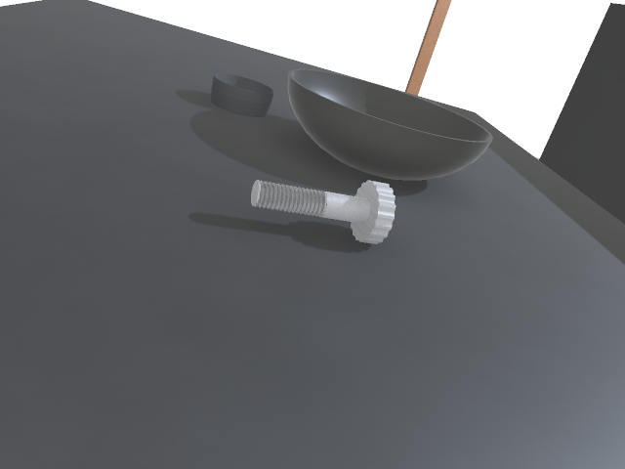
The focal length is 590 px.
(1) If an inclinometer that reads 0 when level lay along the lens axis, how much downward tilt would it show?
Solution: 23°.
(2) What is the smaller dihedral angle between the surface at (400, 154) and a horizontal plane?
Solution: 58°.
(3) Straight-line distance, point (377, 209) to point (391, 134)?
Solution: 120 millimetres.
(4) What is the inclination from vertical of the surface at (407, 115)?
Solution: 27°.
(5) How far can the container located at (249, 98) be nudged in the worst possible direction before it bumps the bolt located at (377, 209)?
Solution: 231 millimetres.
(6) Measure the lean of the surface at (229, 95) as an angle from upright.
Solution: 4°.
